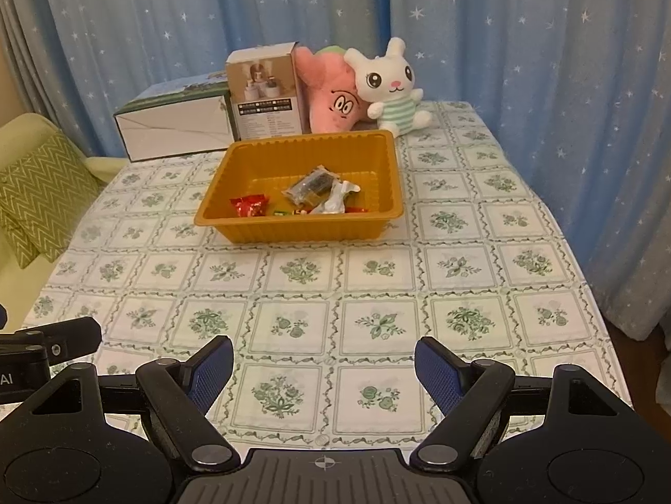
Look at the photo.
[request] Distance of the green cushion at [40, 197] from the lens? Tell me briefly.
[reply] The green cushion at [40, 197] sits about 108.2 cm away.
[request] width of the orange tray at [364, 157]? Tell me briefly.
[reply] 26.9 cm or so.
